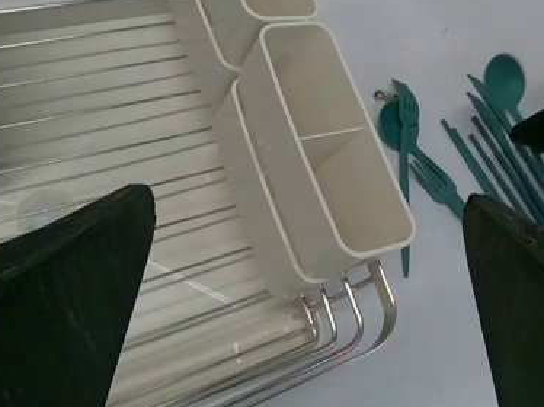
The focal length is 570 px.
Which is nearer the gripper, the fork at (442, 191) or the rack at (93, 109)?
Answer: the rack
